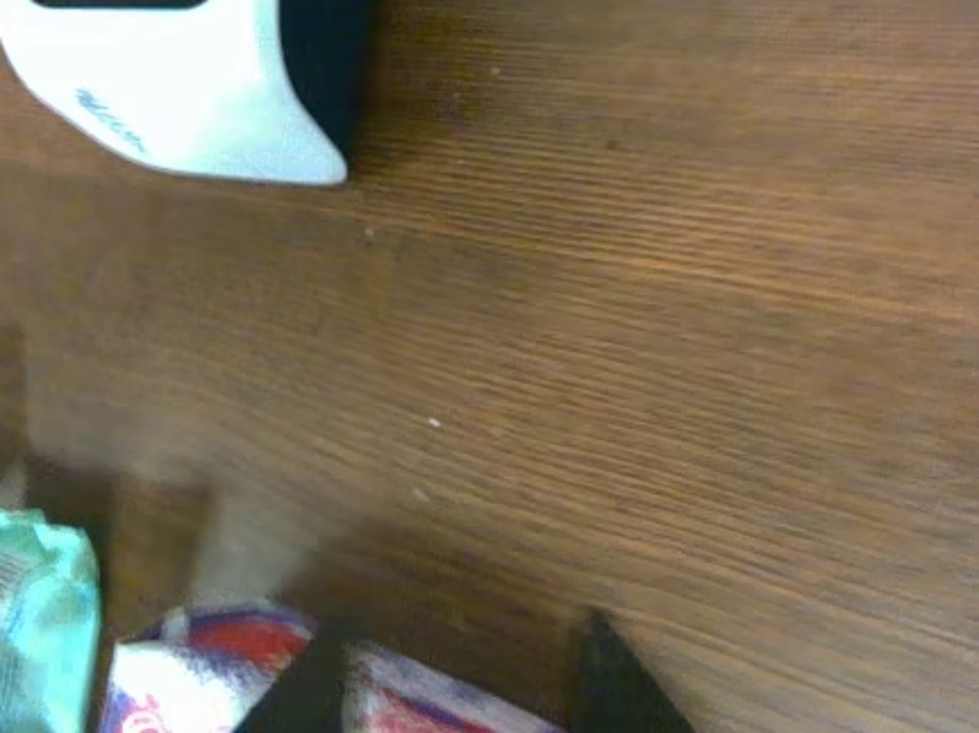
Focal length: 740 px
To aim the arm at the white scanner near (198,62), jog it 6.2 cm left and 6.7 cm up.
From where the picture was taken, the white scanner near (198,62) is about 17.5 cm away.
